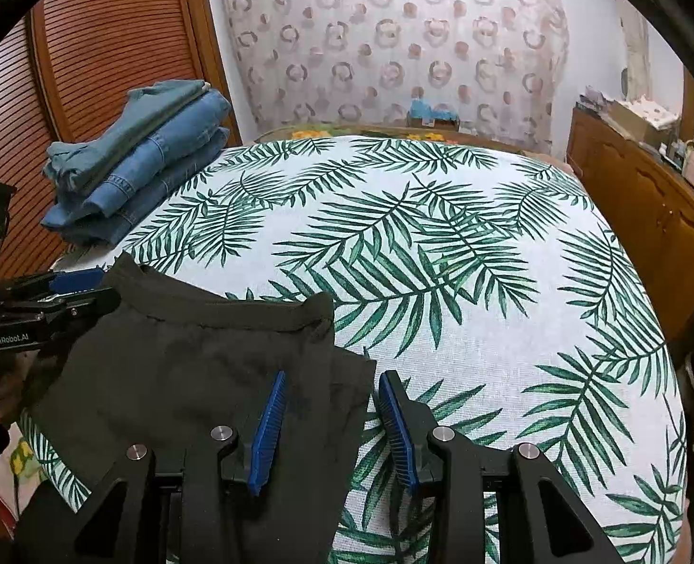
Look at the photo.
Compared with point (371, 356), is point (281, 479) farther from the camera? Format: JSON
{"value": false}
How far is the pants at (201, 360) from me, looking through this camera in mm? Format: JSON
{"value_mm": 140}
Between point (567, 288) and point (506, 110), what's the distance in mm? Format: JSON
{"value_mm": 1889}
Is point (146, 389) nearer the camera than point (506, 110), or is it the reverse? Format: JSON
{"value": "point (146, 389)"}
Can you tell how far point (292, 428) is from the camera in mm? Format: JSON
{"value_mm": 107}
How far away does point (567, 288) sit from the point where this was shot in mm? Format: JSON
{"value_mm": 157}
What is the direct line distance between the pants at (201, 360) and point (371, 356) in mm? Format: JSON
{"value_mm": 87}
